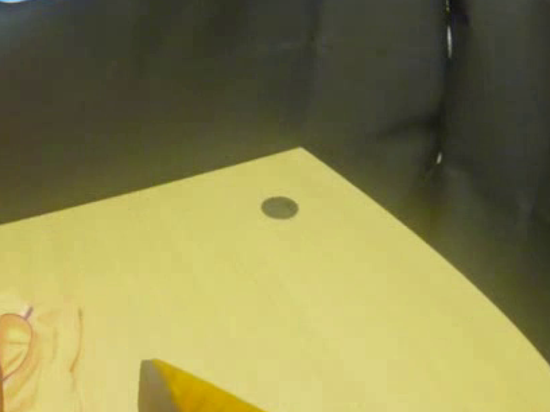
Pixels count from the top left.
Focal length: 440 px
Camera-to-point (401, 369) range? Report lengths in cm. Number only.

38.6

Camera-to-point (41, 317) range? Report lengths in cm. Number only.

41.0

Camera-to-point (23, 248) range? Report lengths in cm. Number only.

51.4

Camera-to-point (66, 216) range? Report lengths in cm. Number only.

58.4

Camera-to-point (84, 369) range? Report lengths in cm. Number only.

35.2

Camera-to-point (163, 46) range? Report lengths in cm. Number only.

53.5

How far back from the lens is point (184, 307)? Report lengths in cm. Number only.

44.3

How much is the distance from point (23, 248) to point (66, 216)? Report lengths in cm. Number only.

9.3

